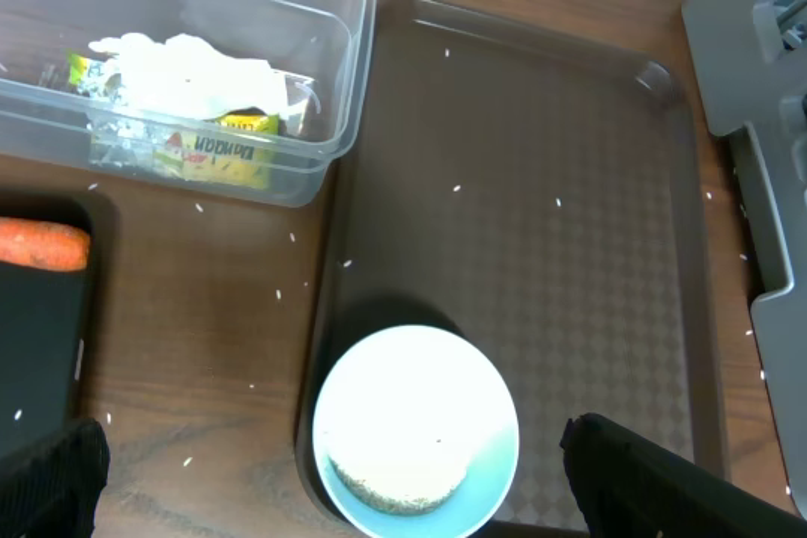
**Question:** To head to the carrot, should the bowl at (x=413, y=389) move down or up in the image?
A. down
B. up
**Answer:** B. up

**Question:** With the carrot as the goal, is the required motion of the bowl at (x=413, y=389) to the left or to the right in the image?
A. right
B. left
**Answer:** B. left

**Question:** Is it true that advancing the gripper 20cm would make its fingertips overshoot the bowl at (x=413, y=389)?
A. Yes
B. No
**Answer:** A. Yes

